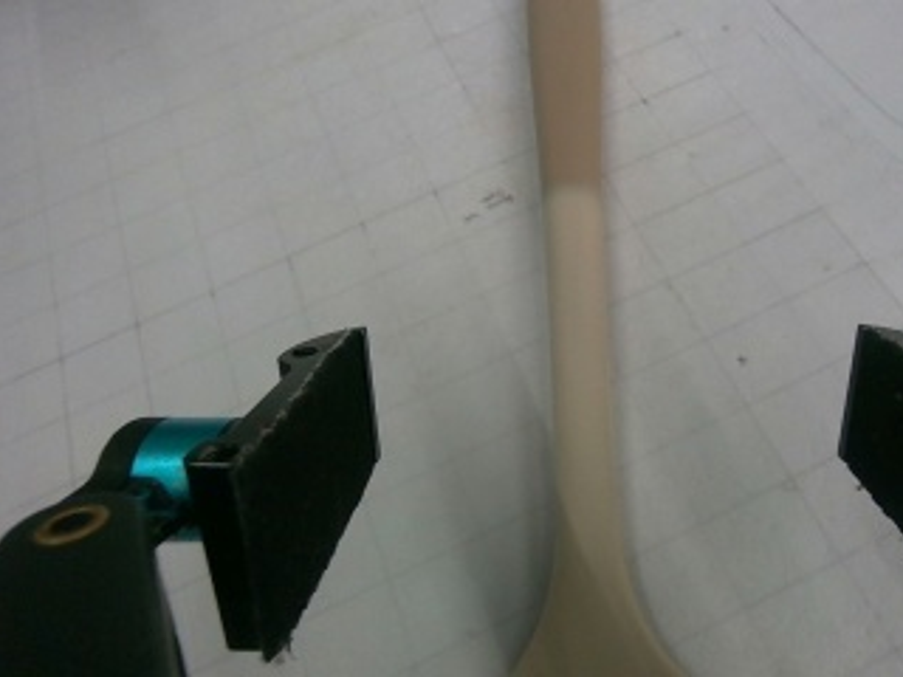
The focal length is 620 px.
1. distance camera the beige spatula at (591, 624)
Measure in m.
In camera coordinates, the beige spatula at (591, 624) has a depth of 0.134 meters.
